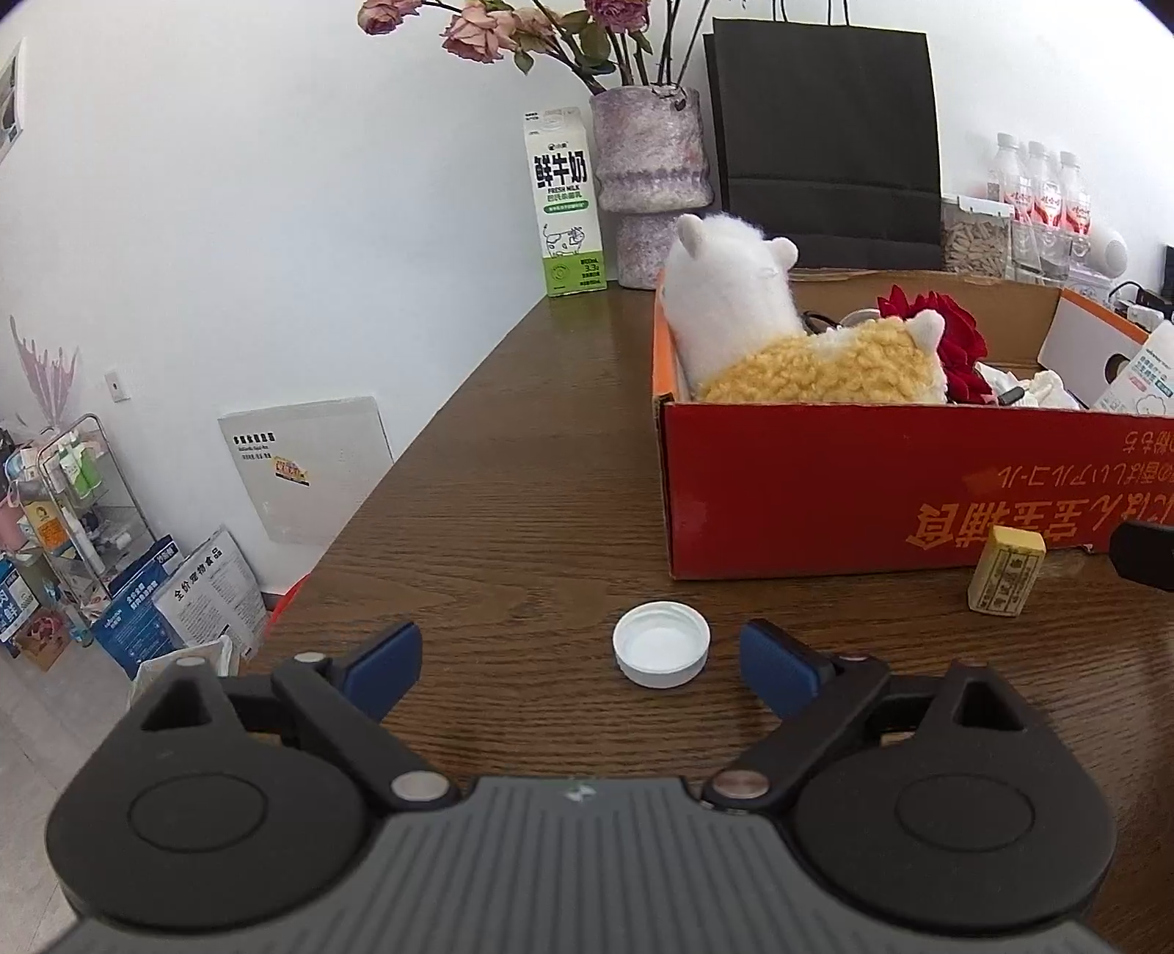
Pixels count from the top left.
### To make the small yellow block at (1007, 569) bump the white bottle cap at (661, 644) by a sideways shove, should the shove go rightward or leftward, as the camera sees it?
leftward

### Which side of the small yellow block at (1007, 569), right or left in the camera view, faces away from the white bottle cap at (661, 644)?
right

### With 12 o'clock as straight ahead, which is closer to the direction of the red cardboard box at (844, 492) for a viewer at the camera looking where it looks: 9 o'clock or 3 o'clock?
3 o'clock

